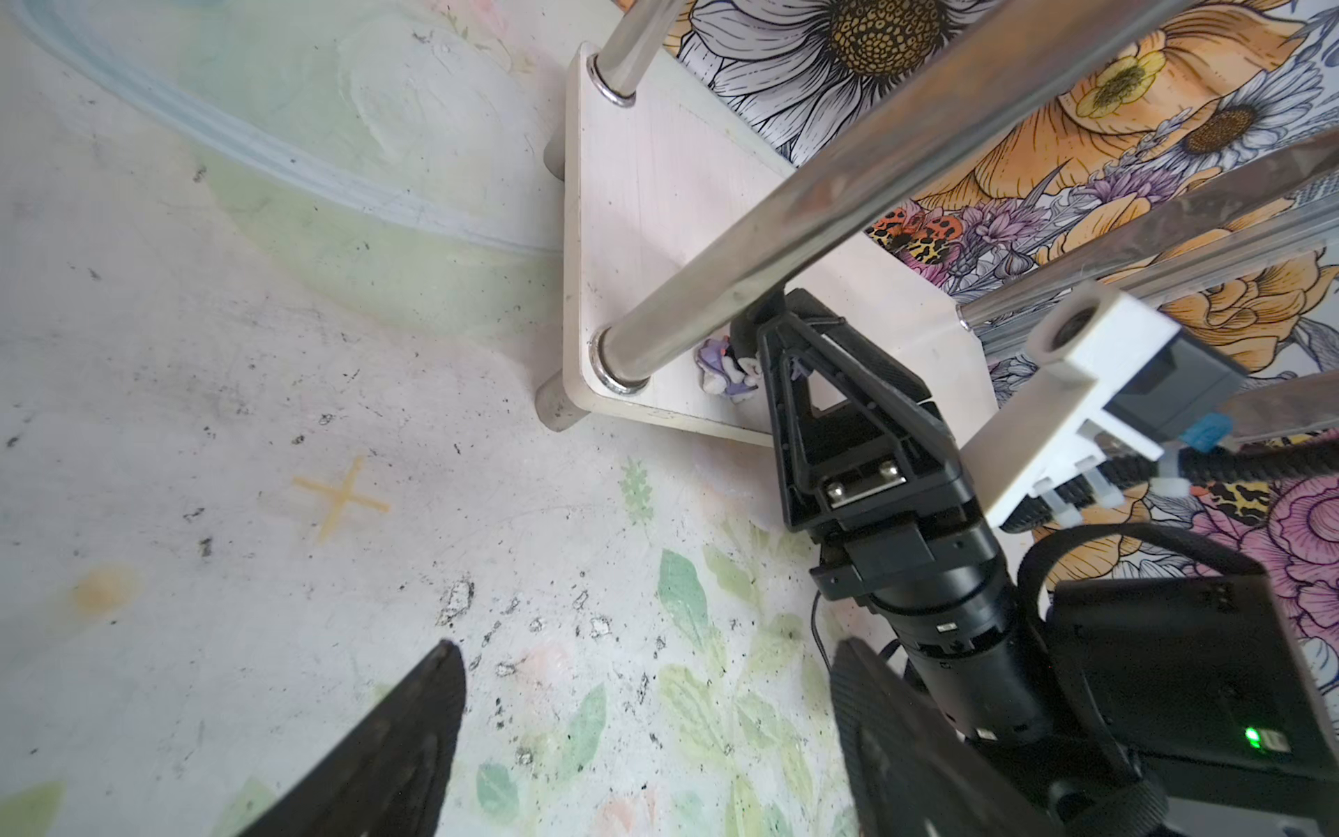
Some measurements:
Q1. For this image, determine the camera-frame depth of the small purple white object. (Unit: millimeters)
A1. ~222 mm.

